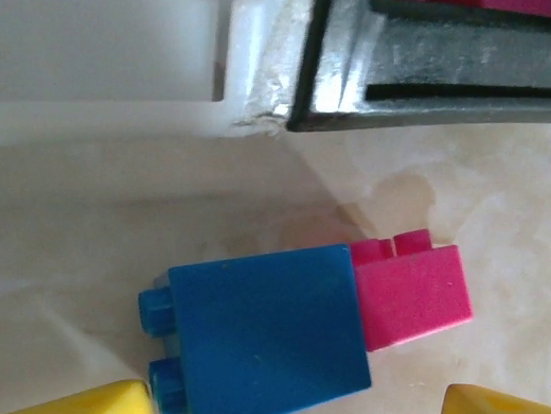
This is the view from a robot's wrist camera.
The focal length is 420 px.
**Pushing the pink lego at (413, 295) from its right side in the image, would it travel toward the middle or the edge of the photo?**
the middle

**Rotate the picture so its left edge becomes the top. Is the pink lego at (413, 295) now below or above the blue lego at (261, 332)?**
below

